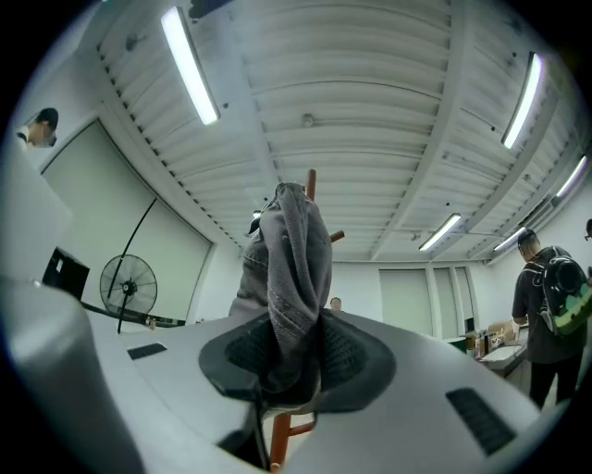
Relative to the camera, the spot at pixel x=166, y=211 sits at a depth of 2919 millimeters.
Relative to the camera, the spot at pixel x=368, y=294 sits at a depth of 4332 millimeters.
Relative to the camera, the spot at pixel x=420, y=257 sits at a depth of 4300 millimeters.
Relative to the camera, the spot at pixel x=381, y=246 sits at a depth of 3782 millimeters.
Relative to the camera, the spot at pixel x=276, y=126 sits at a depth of 1755 millimeters.
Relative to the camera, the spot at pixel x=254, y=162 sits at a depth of 2314 millimeters.
